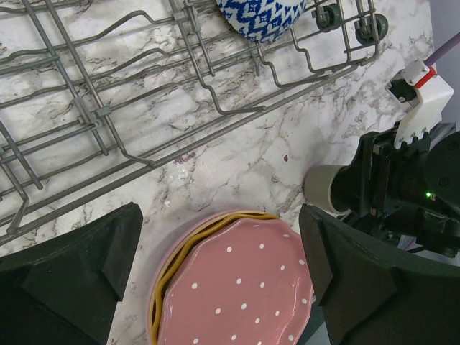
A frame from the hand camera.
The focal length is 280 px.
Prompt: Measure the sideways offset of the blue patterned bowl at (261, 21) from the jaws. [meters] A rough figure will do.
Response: 0.04 meters right

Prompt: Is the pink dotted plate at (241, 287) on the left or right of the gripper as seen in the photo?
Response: right

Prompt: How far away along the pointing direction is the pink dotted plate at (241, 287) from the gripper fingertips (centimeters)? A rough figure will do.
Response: 2 centimeters

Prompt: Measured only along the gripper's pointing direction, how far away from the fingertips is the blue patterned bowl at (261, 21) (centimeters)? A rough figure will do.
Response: 22 centimeters

